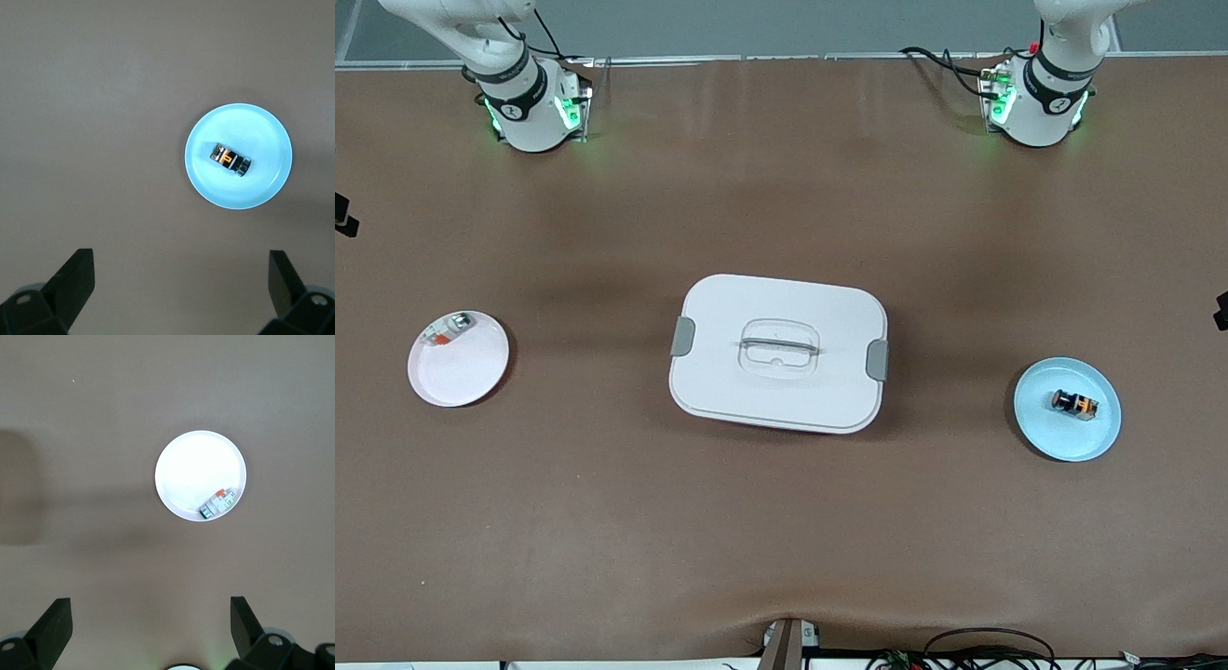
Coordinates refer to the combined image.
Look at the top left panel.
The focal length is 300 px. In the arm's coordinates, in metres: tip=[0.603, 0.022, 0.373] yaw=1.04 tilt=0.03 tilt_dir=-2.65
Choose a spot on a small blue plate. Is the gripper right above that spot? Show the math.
Small blue plate: at (205, 182)
Spot straight below the gripper: (200, 173)
Offset right in the image ≈ 0.009 m
Offset up in the image ≈ -0.017 m
Image right, in the arm's axes = (cos(yaw), sin(yaw)) = (cos(1.04), sin(1.04)) = (0.506, 0.862)
Image up, in the arm's axes = (-sin(yaw), cos(yaw)) = (-0.862, 0.506)
Move = offset right × image right + offset up × image up = 0.009 × (0.506, 0.862) + (-0.017) × (-0.862, 0.506) = (0.019, -0.001) m
Target = tip + move = (0.603, 0.022) + (0.019, -0.001) = (0.622, 0.021) m
Length of the move = √(0.019² + (-0.001)²) = 0.019 m
Lined up (within 0.02 m)? 0.019 < 0.02, so yes
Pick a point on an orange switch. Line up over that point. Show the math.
Orange switch: at (230, 159)
Spot straight below the gripper: (200, 173)
Offset right in the image ≈ 0.051 m
Offset up in the image ≈ 0.028 m
Image right, in the arm's axes = (cos(yaw), sin(yaw)) = (cos(1.04), sin(1.04)) = (0.506, 0.862)
Image up, in the arm's axes = (-sin(yaw), cos(yaw)) = (-0.862, 0.506)
Move = offset right × image right + offset up × image up = 0.051 × (0.506, 0.862) + 0.028 × (-0.862, 0.506) = (0.002, 0.058) m
Target = tip + move = (0.603, 0.022) + (0.002, 0.058) = (0.605, 0.080) m
Length of the move = √(0.002² + 0.058²) = 0.058 m
Lined up to begin with (within 0.02 m)? 0.058 ≥ 0.02, so no
